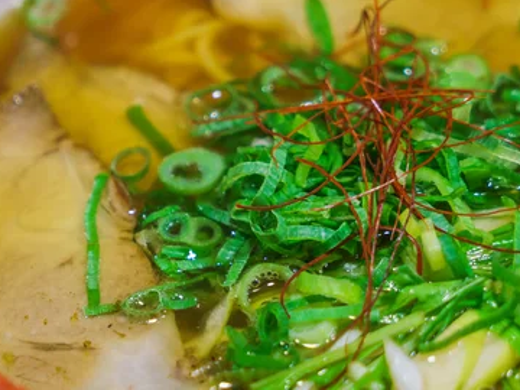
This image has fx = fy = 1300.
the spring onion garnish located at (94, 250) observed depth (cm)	25
